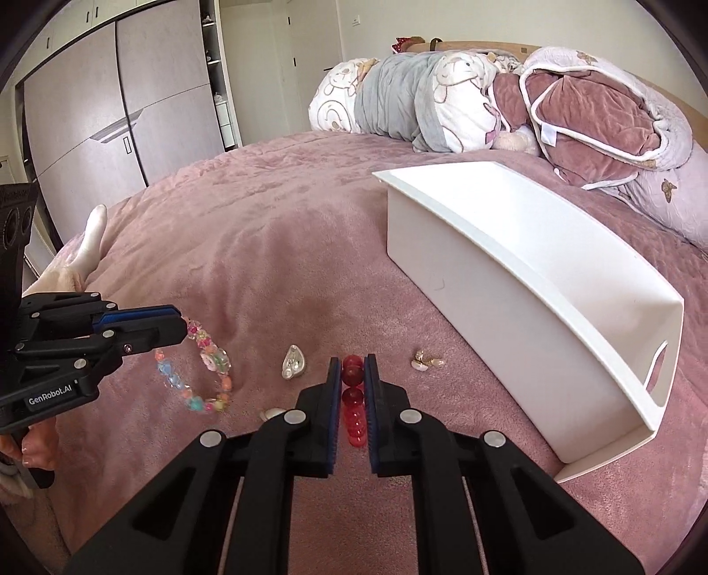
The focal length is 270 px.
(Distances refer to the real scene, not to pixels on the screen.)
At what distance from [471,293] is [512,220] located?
174 millimetres

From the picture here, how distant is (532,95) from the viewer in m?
0.501

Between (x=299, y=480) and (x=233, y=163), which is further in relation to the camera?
(x=233, y=163)

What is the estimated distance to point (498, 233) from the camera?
0.316 m

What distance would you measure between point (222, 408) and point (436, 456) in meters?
0.176

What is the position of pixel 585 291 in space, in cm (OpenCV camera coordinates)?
(24.9, -0.3, 21.3)

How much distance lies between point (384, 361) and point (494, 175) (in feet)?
0.864

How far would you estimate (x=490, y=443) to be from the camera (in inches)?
2.46

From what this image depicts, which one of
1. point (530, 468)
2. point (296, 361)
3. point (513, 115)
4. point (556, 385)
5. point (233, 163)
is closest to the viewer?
point (530, 468)

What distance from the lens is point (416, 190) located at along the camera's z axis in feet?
0.672

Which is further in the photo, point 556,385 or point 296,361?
point 296,361

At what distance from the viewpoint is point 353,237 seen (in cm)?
29.9

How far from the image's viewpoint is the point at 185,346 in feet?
0.670

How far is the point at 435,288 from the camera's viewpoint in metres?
0.234

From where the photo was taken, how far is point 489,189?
0.301 meters

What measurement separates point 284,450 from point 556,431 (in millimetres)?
177

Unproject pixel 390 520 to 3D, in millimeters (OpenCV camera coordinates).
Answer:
(22, 135, 119)
